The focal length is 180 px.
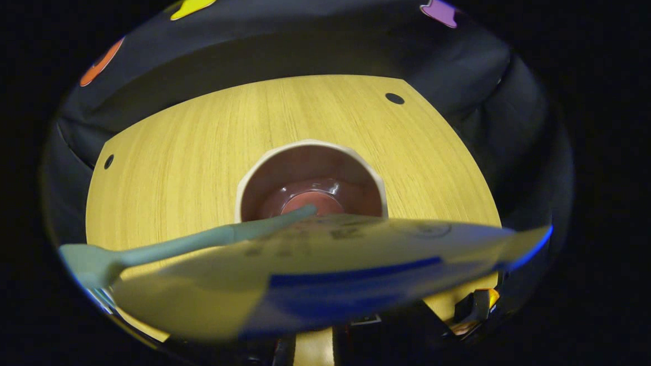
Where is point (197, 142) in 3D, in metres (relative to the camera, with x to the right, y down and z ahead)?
(-0.223, -0.084, 0.246)

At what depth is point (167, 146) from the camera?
0.237 meters

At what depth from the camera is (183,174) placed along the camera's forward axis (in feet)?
0.716

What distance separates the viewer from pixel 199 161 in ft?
0.760

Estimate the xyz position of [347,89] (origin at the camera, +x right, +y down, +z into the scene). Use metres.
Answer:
(0.052, -0.239, 0.347)

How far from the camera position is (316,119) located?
0.289 meters

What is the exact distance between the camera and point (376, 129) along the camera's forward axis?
0.297 meters

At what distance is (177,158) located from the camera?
229 millimetres

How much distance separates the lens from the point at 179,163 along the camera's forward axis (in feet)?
0.739

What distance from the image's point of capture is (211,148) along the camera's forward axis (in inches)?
9.57

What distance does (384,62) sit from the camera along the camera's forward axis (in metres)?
0.355

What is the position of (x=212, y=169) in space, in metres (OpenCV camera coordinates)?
(-0.168, -0.024, 0.227)

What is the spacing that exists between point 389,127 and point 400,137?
0.029 metres
